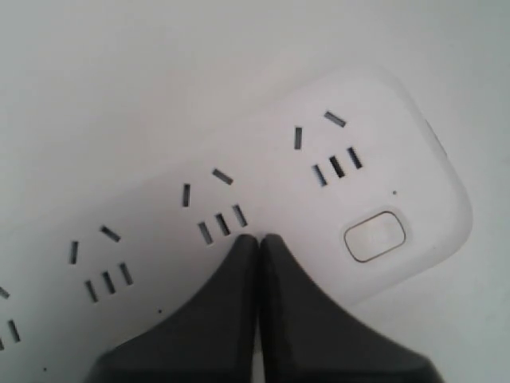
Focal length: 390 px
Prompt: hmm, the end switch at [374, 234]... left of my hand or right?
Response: Right.

